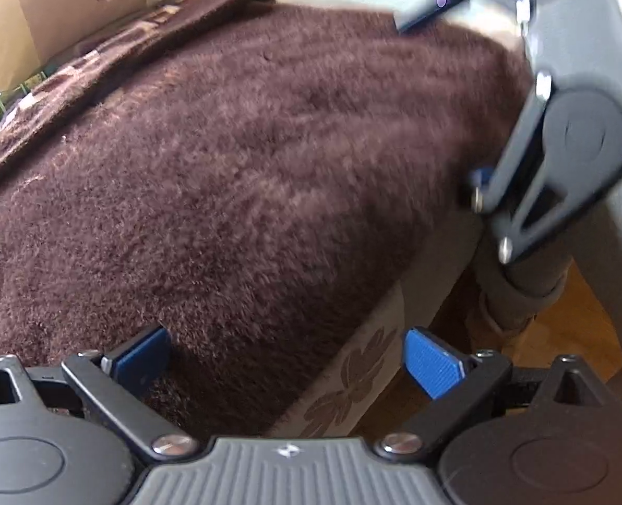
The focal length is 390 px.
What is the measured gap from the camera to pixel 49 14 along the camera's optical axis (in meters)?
0.500

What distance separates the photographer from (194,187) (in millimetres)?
217

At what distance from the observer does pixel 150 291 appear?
0.178m

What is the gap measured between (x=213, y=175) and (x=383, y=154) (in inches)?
3.90

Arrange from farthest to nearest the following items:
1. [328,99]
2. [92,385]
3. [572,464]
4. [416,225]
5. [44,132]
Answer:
[44,132]
[328,99]
[416,225]
[92,385]
[572,464]

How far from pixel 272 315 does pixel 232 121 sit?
150mm

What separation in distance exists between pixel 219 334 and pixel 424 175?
0.422 ft

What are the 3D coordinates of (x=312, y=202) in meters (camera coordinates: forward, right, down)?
(0.191, 0.001, -0.025)

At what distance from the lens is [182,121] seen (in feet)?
0.876

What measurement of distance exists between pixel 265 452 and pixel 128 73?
426 millimetres

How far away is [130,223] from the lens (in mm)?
211

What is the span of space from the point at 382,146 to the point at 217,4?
0.329 meters

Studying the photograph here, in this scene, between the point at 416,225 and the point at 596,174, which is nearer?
the point at 596,174

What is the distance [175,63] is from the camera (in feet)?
1.138

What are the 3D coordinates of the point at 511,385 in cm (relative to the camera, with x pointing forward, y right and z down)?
(8.7, 5.3, 3.5)

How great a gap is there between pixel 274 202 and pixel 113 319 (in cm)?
10.2

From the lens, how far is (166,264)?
0.612 ft

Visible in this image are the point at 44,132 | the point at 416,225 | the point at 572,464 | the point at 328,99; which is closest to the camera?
the point at 572,464

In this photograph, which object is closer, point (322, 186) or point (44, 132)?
point (322, 186)

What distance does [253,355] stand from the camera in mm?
160

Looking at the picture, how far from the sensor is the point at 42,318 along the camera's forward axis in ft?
0.590

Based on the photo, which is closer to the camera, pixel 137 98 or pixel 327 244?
pixel 327 244

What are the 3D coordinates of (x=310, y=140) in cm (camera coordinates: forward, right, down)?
(22.1, 0.0, -6.6)
